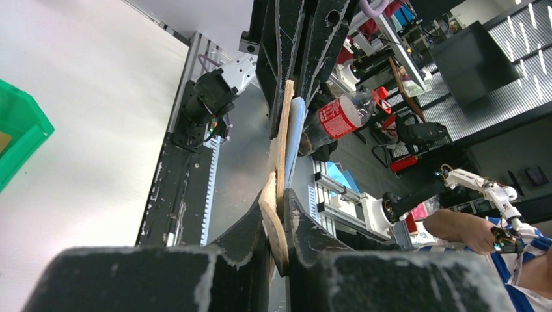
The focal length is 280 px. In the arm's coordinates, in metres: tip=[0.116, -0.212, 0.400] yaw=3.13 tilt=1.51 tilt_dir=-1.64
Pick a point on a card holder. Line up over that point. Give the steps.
Card holder: pixel (285, 123)
Where the gripper would land: (81, 291)
Error right in the image ≈ -0.018 m, after correcting for the viewing angle (in raw pixels, the point is right of the landing spot)
Error up in the image ≈ 0.021 m
Image right, in the arm's axes = (cos(yaw), sin(yaw)) = (cos(3.13), sin(3.13)) = (-1.000, 0.012)
Image up, in the arm's axes = (-sin(yaw), cos(yaw)) = (-0.012, -1.000)
Move = error right × image right + error up × image up = -0.018 × (-1.000, 0.012) + 0.021 × (-0.012, -1.000) = (0.018, -0.021) m
New position = tip + move = (0.116, -0.212) + (0.018, -0.021) = (0.134, -0.233) m
Distance to move = √(0.018² + (-0.021)²) = 0.028 m
Already lined up (within 0.02 m)? 0.028 ≥ 0.02, so no
